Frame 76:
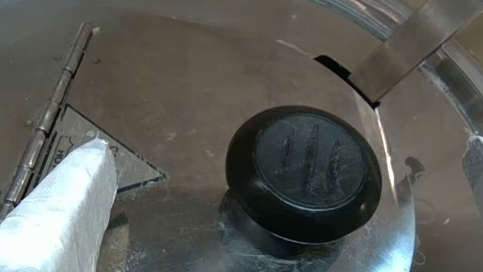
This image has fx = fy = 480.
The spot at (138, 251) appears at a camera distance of 6 inches.
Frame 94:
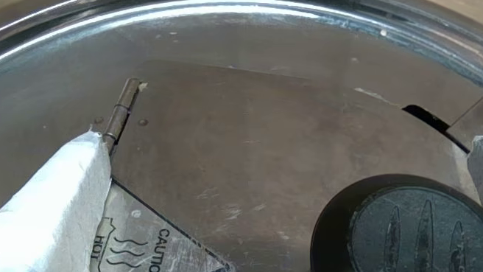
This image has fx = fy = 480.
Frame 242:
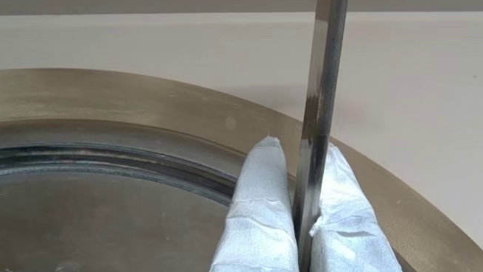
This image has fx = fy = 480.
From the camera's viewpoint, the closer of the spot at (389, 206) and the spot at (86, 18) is the spot at (389, 206).
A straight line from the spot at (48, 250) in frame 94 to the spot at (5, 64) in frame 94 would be 3 inches long.
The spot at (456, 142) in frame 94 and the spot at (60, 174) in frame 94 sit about 5 inches from each other.
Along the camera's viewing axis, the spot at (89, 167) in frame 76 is 4 inches out.
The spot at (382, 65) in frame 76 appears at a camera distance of 7 inches.
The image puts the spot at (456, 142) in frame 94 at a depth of 6 inches.
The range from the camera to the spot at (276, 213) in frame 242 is 4 inches.
